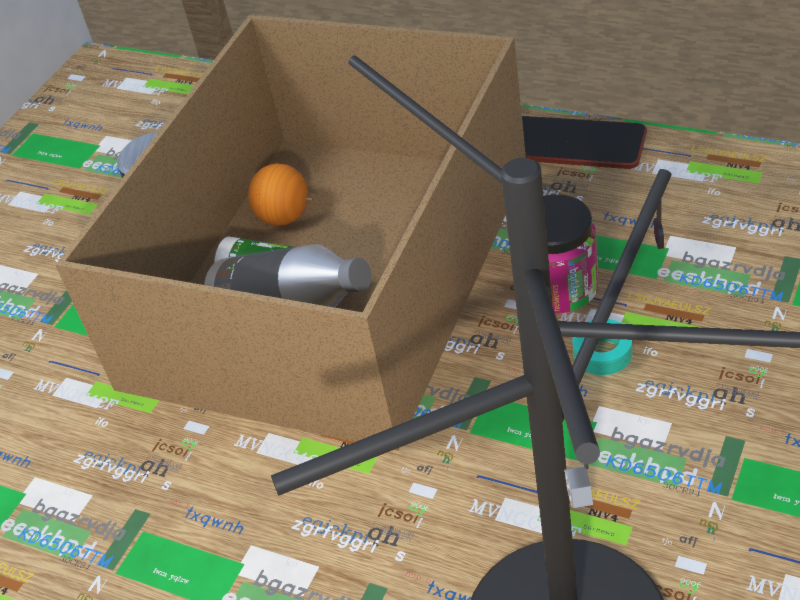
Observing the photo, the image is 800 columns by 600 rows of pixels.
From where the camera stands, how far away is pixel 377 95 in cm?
135.5

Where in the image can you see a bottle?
[293, 274]

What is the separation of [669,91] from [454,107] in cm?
176.2

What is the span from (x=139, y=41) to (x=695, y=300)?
260.4cm

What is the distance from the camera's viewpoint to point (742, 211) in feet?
4.15

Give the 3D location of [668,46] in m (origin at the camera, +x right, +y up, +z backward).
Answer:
(0.667, 0.630, -3.094)

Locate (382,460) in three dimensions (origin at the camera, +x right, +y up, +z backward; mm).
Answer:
(-16, -143, -1106)

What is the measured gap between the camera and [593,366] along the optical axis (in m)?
1.13

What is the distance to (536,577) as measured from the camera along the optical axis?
983 mm

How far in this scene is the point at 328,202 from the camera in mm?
1366

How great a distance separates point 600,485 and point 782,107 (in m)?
2.03

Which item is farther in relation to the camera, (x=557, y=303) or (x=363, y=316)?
(x=557, y=303)

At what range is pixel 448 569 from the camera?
1.02 metres

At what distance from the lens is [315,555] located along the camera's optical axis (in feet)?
3.43

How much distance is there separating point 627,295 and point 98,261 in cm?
50.2

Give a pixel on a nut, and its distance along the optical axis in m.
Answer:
(578, 487), 0.515 m

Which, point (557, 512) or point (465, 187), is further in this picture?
point (465, 187)

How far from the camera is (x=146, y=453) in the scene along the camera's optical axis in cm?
115.2

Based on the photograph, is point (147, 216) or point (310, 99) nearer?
point (147, 216)
